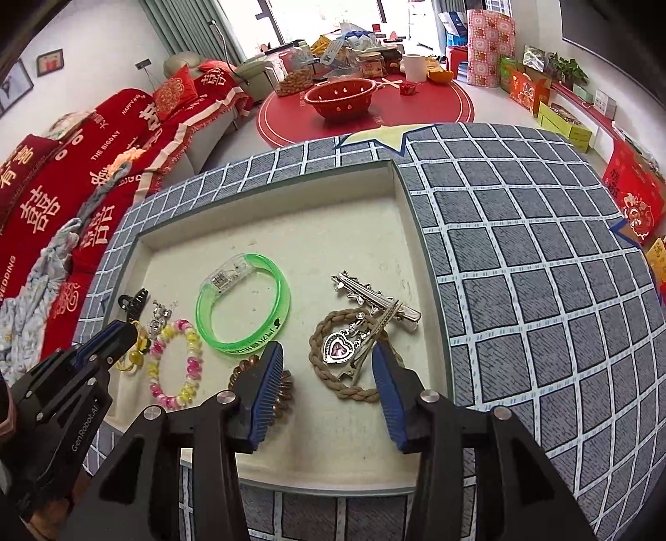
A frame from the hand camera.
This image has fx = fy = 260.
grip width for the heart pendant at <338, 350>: 0.018 metres
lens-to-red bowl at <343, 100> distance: 0.456 metres
